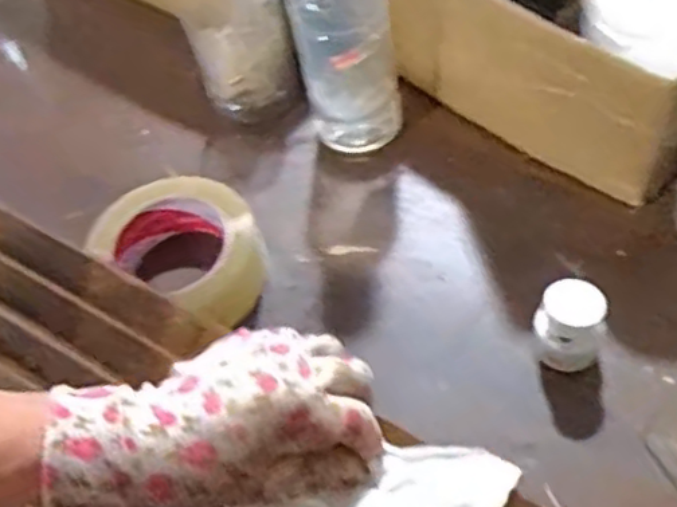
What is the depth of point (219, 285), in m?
0.55
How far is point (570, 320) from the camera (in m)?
0.49
